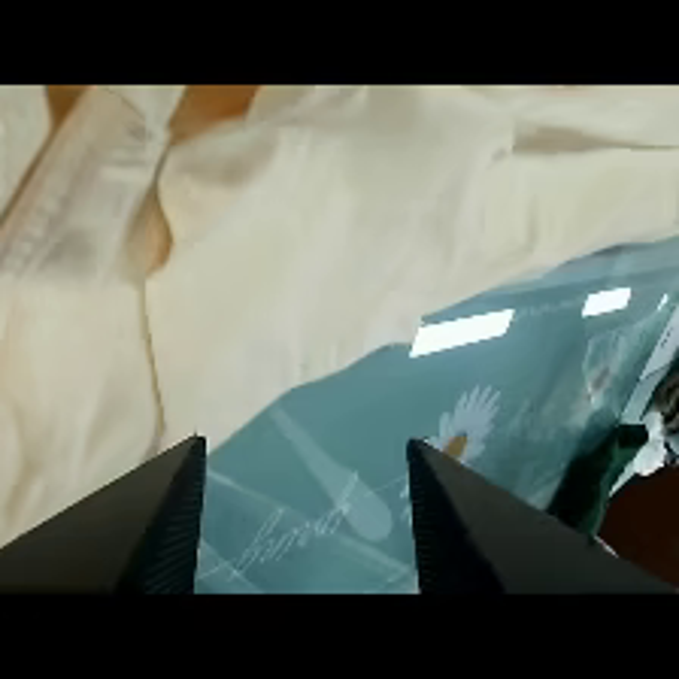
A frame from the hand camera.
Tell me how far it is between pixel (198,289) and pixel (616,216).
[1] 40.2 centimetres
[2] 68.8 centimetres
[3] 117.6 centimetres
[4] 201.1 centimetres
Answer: 1
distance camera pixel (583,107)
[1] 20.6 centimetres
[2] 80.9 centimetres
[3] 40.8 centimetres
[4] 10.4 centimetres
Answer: 3
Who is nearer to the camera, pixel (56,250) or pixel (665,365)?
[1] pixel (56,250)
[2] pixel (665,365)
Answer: 1
